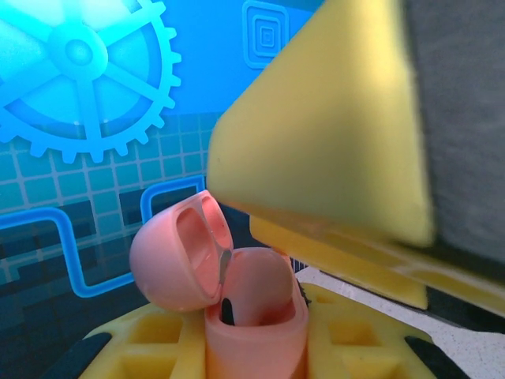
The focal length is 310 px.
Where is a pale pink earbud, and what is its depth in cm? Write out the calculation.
Position in the image: (258, 283)
Opposite edges: (222, 287), (293, 287)
Size in pixels = 293 − 222 = 71 px
Real size ≈ 1.5 cm
Distance from the camera = focal length × real size ÷ size in pixels = 310 × 1.5 ÷ 71 = 6.5 cm
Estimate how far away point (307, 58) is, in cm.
3.8
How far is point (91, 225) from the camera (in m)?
0.45
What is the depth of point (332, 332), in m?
0.07
